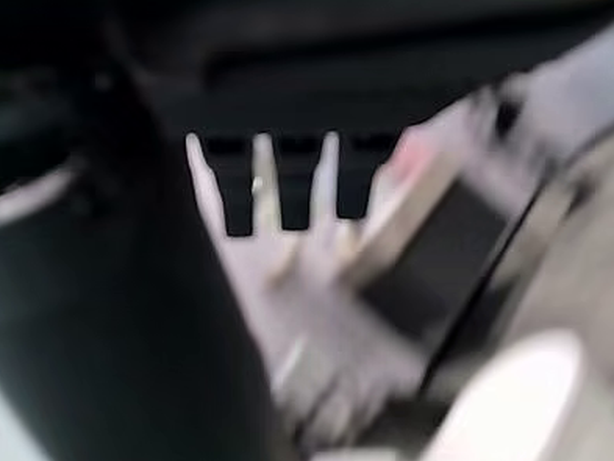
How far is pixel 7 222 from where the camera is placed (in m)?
0.06

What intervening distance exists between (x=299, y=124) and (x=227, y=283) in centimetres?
3.0

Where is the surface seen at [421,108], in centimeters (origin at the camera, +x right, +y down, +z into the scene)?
(1.8, -1.9, 7.5)

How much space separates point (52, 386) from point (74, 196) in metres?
0.03

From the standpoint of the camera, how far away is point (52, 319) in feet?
0.21

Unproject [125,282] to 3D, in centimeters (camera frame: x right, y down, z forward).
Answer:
(-2.6, 0.7, 6.7)

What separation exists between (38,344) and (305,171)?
0.08 m

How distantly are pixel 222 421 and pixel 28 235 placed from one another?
0.144ft

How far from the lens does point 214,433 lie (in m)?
0.08

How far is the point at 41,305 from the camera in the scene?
0.06 meters

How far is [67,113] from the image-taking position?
0.202ft

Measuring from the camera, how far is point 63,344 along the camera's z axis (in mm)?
67

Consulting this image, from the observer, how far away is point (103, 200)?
6.4 cm

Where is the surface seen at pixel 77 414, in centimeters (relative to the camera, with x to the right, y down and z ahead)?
(-3.5, 2.8, 7.1)

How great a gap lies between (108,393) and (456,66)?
0.226ft

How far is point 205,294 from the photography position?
0.08 m

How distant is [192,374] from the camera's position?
0.248 ft

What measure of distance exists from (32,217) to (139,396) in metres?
0.03
